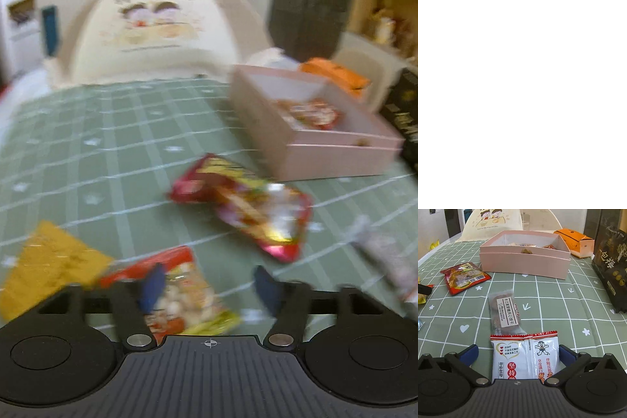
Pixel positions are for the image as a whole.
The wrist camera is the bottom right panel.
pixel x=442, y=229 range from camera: 73 in
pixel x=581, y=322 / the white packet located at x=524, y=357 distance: 4 in
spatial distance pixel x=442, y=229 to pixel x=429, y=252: 103 in
